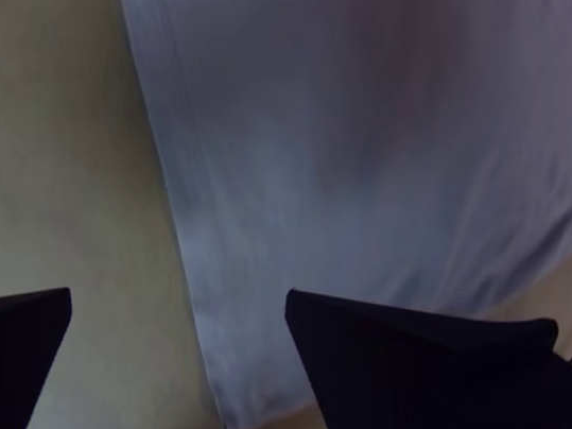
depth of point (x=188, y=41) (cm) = 15.1
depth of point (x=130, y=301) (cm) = 15.9
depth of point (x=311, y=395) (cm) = 20.2
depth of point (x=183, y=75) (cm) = 15.3
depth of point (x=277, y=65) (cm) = 16.7
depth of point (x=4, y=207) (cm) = 13.3
